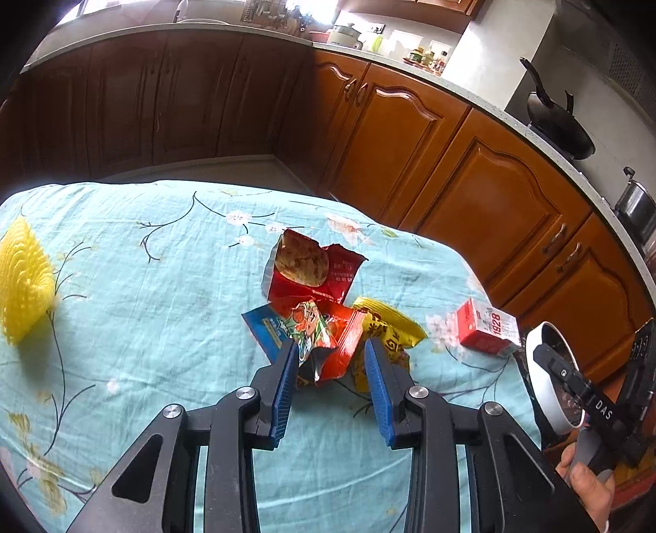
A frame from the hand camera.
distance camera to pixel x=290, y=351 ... 10.6 centimeters
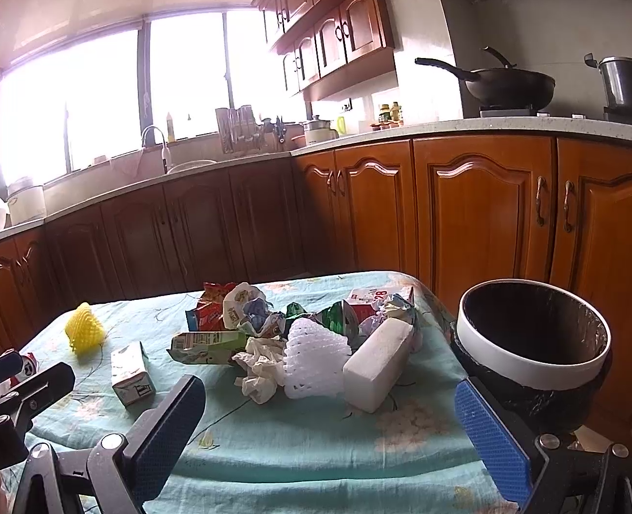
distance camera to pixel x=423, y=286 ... 50.4 centimeters
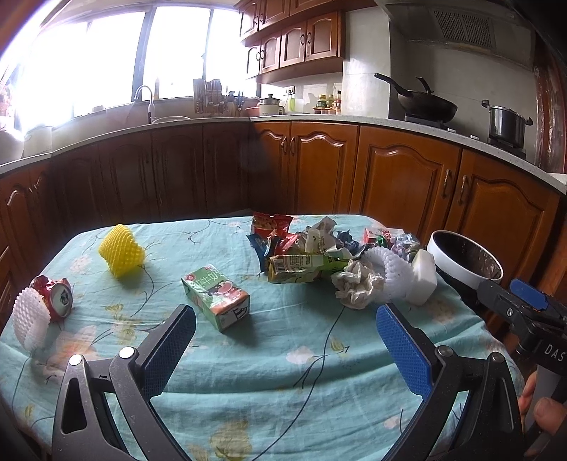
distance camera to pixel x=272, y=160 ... 144.7 centimeters
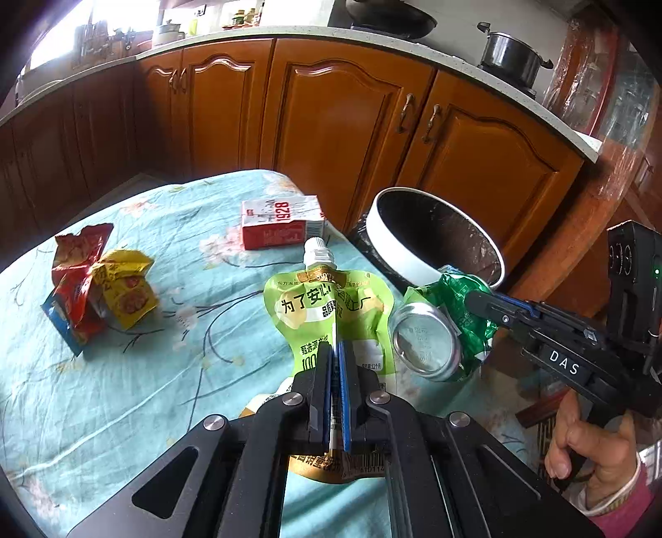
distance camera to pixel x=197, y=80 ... 64.4 centimeters
